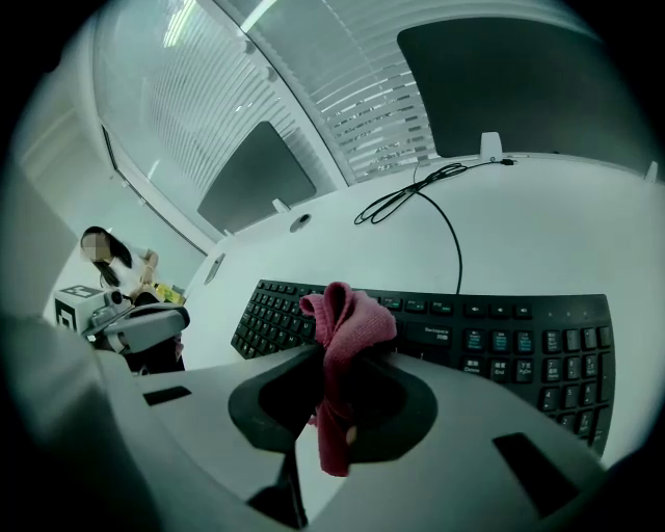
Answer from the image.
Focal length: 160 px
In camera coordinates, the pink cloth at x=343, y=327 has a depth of 10 centimetres.
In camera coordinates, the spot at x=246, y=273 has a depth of 39 centimetres.
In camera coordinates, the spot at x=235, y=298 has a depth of 34 centimetres.
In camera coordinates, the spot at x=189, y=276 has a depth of 151 centimetres.
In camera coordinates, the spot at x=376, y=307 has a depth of 10 centimetres.
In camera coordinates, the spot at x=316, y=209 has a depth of 40 centimetres.
